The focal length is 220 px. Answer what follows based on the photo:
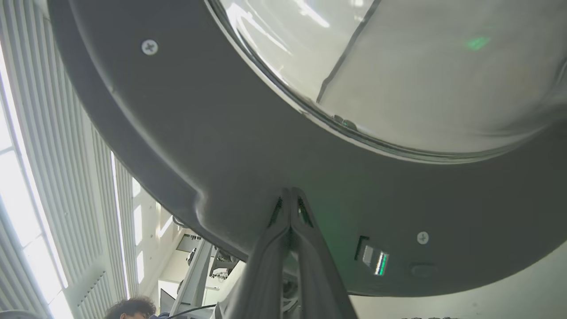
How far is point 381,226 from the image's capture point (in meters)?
0.131

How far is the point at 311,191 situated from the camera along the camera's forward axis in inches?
5.16

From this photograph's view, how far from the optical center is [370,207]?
13.1 cm

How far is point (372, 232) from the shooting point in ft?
0.429

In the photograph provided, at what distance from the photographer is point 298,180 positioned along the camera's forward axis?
131mm

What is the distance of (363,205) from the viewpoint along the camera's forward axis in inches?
5.14

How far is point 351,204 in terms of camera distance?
0.430 feet

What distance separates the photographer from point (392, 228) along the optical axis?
0.432 feet
